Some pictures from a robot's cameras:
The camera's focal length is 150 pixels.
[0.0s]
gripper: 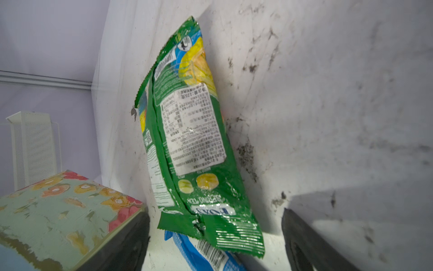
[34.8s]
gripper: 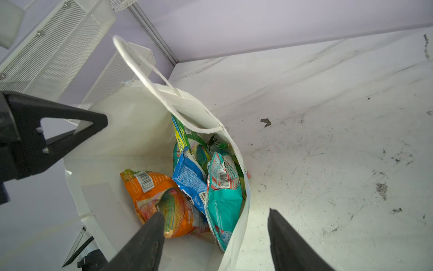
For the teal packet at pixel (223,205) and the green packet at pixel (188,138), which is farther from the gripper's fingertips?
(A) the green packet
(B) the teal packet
(A) the green packet

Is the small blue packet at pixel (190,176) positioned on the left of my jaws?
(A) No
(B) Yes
(B) Yes

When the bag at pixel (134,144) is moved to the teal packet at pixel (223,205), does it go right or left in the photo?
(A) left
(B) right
(B) right

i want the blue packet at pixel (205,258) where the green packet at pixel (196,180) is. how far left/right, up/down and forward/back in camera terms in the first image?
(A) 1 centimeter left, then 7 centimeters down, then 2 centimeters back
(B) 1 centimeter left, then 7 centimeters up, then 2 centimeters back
(B) 1 centimeter left, then 7 centimeters up, then 2 centimeters back

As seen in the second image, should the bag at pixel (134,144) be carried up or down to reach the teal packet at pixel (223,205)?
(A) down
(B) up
(A) down

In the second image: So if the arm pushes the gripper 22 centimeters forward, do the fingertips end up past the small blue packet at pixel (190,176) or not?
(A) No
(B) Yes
(B) Yes

